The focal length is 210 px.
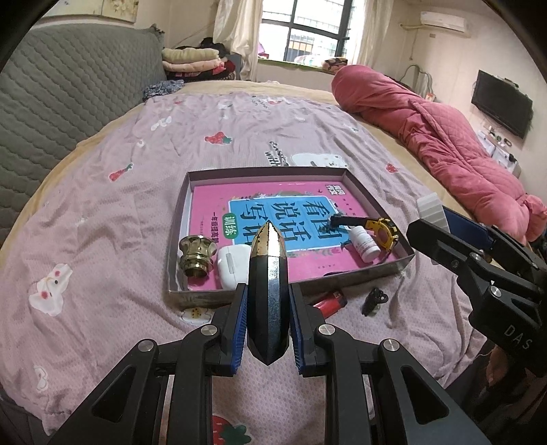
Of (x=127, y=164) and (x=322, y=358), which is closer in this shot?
(x=322, y=358)

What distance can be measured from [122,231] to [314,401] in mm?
314

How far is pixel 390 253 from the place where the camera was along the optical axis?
24.6 centimetres

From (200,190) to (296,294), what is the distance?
0.927 feet

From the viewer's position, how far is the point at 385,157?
1.831 ft

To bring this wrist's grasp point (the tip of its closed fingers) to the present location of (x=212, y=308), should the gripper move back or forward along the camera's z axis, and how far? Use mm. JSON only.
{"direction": "forward", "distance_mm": 71}

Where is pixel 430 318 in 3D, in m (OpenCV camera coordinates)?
(0.217, 0.114, 0.207)

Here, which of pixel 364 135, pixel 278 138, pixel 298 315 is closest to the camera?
pixel 298 315

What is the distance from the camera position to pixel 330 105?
0.921 m

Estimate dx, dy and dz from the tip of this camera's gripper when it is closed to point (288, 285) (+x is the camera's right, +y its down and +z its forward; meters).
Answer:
(0.011, -0.006, -0.012)

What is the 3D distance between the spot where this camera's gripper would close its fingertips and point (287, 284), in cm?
1.7

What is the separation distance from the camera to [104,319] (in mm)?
161

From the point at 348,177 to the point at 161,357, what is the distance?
1.330ft

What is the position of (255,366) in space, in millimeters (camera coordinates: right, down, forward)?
(-14, 122, 170)

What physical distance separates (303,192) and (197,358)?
1.078 feet

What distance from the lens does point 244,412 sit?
5.33 inches

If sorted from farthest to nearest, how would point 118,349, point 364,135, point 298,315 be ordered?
point 364,135
point 118,349
point 298,315

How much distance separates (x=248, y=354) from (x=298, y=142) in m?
0.517

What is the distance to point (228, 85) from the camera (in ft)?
3.853

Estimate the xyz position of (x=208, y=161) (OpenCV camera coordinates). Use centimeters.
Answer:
(-13.0, -15.6, 41.7)

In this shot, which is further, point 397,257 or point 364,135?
point 364,135

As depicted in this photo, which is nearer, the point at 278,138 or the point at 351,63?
the point at 278,138

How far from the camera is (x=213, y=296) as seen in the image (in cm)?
18.9

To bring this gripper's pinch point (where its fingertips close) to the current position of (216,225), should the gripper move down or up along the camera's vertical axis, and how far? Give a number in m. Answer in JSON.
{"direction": "up", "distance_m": 0.047}

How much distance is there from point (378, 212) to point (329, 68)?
299.6 cm

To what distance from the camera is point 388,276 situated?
24.9 centimetres

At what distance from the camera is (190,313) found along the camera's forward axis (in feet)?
0.631
